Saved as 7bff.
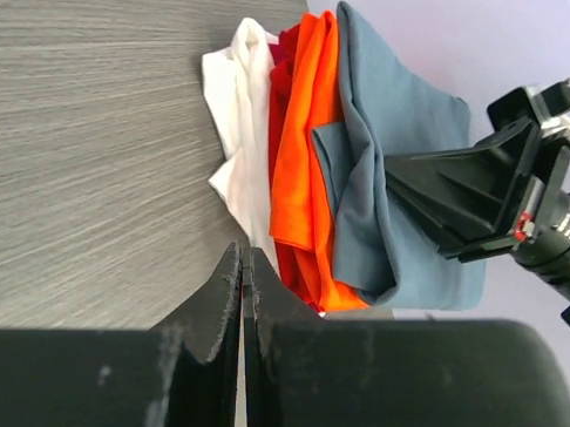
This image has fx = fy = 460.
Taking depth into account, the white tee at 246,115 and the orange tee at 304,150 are 5.8 cm apart.
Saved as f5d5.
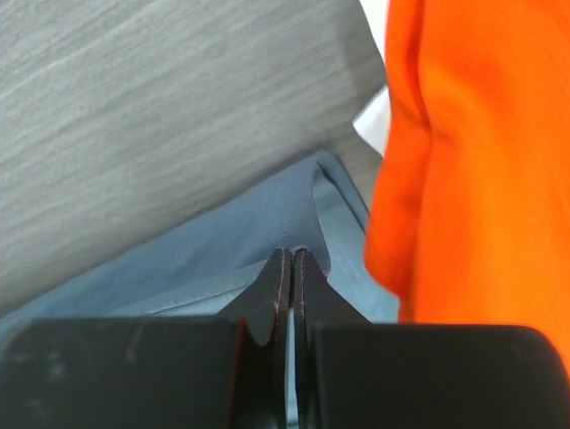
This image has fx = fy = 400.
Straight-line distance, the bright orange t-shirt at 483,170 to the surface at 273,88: 12.9 cm.
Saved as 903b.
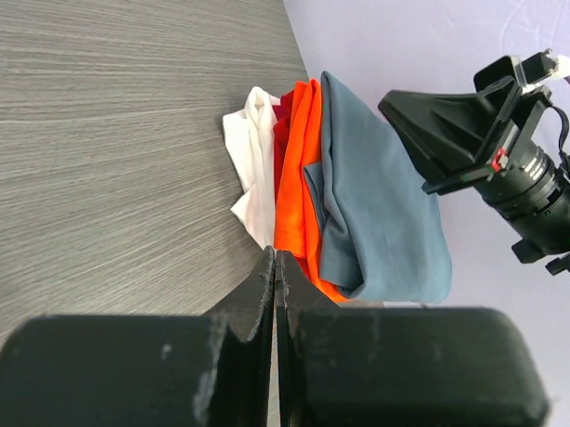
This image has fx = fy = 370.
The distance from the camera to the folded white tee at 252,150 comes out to 35.1 cm.
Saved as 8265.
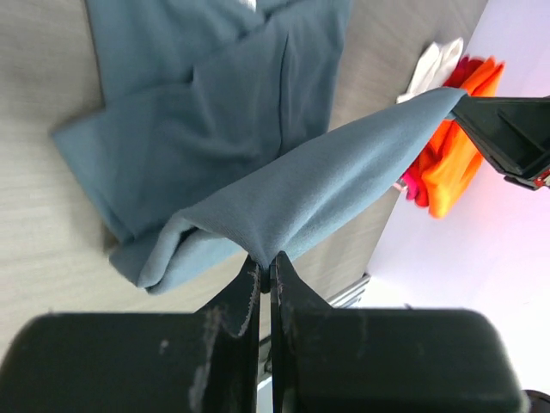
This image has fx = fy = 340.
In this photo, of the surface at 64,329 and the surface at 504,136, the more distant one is the surface at 504,136.
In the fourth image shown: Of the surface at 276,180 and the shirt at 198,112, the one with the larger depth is the shirt at 198,112.
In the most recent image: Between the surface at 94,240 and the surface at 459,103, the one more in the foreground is the surface at 94,240.
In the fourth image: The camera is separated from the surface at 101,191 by 22.1 cm.
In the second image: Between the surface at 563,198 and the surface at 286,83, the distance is 14.1 cm.
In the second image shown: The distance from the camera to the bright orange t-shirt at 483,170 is 10.9 cm.
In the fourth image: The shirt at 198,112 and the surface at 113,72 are 6.7 cm apart.
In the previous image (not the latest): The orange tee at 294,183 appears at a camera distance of 31.4 cm.
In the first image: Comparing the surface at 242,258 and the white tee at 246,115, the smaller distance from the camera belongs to the surface at 242,258.
